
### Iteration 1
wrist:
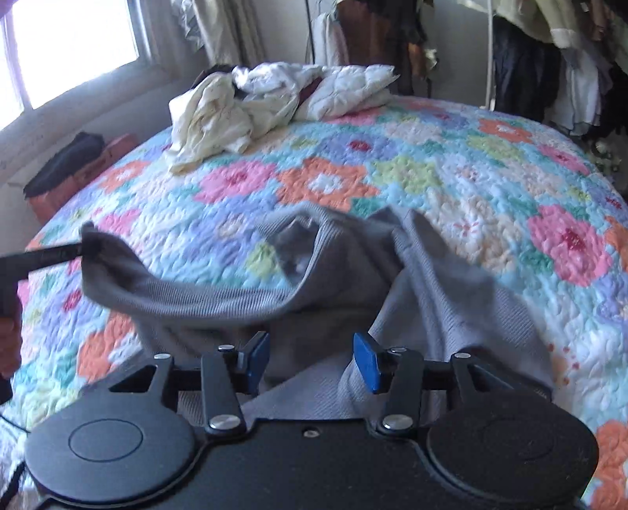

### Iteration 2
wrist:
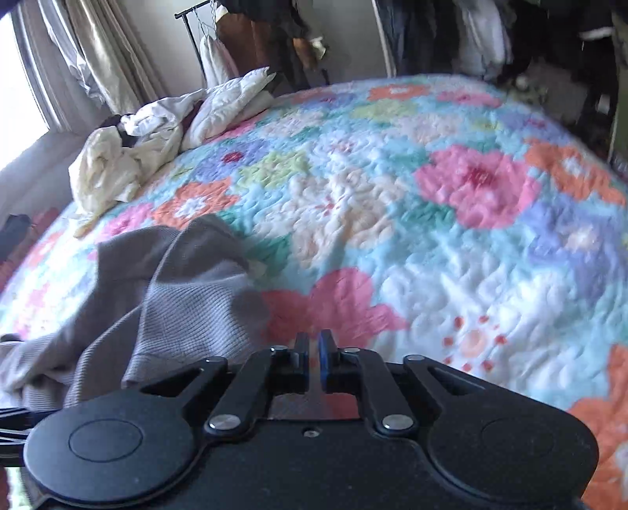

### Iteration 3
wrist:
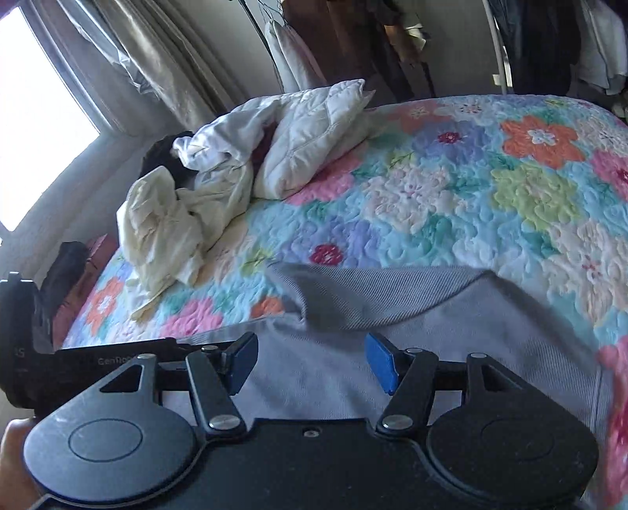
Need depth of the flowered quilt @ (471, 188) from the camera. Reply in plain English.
The photo places the flowered quilt @ (471, 188) at a depth of 370 millimeters.
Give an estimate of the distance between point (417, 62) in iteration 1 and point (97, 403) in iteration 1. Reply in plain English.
The estimated distance from point (97, 403) in iteration 1 to point (417, 62) in iteration 1 is 1323 millimeters.
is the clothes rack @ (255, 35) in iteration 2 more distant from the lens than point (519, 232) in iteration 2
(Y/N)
Y.
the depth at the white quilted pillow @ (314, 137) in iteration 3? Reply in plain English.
Along the camera's viewing axis, the white quilted pillow @ (314, 137) in iteration 3 is 497 millimeters out.
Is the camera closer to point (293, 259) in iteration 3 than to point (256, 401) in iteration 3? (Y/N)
N.
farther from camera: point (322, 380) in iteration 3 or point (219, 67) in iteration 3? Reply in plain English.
When point (322, 380) in iteration 3 and point (219, 67) in iteration 3 are compared by camera distance, the farther is point (219, 67) in iteration 3.
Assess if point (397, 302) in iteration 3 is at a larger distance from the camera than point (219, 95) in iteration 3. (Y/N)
N.
